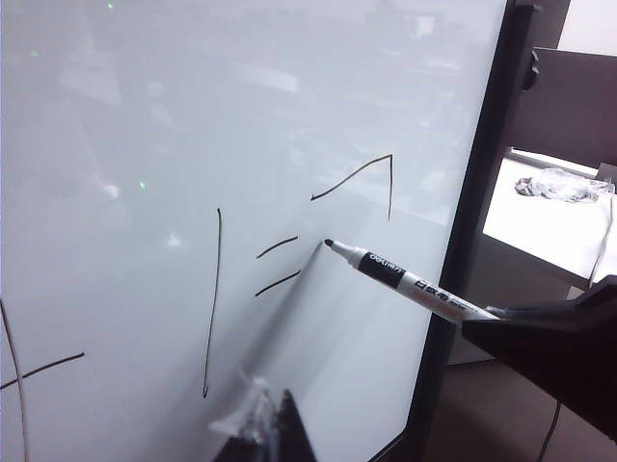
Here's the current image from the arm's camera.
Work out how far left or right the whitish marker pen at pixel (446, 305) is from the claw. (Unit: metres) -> Right by 0.085 m.
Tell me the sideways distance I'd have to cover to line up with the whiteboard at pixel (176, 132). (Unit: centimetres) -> Left by 5.6 cm.
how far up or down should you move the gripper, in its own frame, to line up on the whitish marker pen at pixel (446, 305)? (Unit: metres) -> Down by 0.085 m.
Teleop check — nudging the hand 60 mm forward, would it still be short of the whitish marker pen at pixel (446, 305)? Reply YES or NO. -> YES.
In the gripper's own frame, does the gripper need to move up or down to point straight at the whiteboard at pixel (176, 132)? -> Up.
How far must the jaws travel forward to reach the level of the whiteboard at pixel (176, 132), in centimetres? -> Approx. 13.3 cm.
